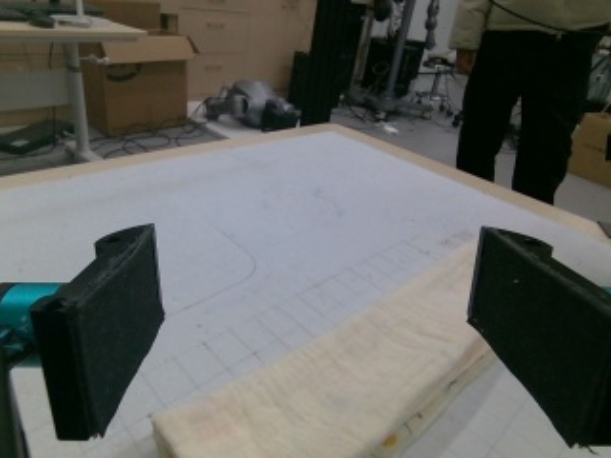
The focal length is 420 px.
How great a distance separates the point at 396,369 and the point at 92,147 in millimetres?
2238

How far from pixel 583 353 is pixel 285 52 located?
3.48m

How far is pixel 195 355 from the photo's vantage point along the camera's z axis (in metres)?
0.24

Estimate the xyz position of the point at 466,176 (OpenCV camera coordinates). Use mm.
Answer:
(216, -71, 574)

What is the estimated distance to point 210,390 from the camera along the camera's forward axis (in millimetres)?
218

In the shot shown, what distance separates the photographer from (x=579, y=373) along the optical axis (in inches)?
2.79

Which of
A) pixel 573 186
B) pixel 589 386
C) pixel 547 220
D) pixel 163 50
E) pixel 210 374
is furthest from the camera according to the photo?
pixel 573 186

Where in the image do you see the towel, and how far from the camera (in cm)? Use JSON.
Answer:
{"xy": [348, 382], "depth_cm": 21.8}

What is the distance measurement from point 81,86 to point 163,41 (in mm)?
697

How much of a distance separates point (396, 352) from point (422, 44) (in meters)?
3.79

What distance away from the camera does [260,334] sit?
25.9 cm

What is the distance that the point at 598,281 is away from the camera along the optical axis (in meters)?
0.38

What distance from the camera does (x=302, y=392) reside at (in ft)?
0.69

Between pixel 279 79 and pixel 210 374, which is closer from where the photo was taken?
pixel 210 374

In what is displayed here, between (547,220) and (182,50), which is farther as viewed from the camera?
(182,50)

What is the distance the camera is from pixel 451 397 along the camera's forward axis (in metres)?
0.24

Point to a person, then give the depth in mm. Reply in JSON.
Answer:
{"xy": [527, 86], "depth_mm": 1223}

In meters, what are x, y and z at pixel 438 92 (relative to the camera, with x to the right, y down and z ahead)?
(1.166, -1.209, 3.752)

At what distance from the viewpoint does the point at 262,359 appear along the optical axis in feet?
0.80
